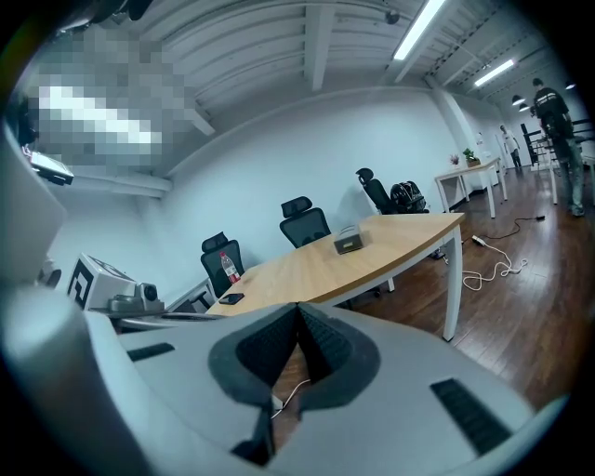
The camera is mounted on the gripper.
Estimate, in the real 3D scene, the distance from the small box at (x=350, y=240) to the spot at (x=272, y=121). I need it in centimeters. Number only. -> 215.5
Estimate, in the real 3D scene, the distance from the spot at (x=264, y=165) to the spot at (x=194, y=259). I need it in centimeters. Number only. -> 181.2
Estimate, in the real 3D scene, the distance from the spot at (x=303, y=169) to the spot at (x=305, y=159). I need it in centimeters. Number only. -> 15.3
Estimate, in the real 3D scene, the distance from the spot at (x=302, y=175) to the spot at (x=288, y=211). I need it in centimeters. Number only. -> 71.1
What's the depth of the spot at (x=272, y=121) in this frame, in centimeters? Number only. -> 171.7
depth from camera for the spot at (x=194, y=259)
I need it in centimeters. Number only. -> 194.6
